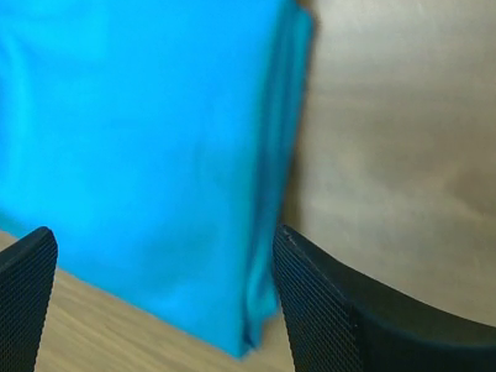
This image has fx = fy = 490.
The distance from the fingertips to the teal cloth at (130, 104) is 11 cm.
